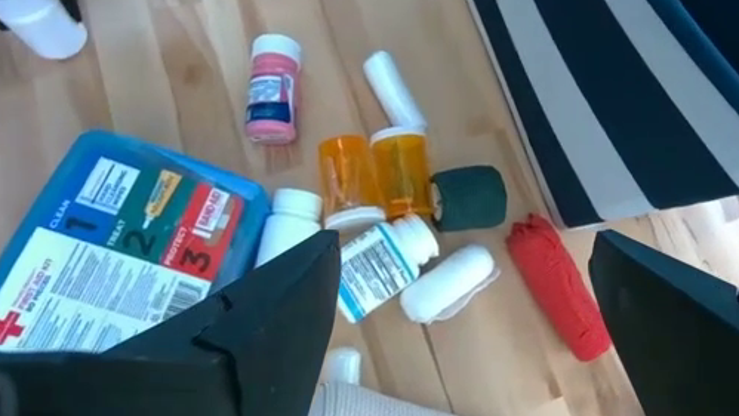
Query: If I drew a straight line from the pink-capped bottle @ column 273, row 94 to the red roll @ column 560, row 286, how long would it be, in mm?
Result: 267 mm
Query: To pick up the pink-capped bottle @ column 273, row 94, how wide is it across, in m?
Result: 0.035 m
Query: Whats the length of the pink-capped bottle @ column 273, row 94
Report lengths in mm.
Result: 87 mm
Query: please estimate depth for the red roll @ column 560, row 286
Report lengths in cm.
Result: 37.6 cm
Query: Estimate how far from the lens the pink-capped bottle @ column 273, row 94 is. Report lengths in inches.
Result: 14.4 in
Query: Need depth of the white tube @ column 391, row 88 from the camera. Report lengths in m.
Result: 0.406 m
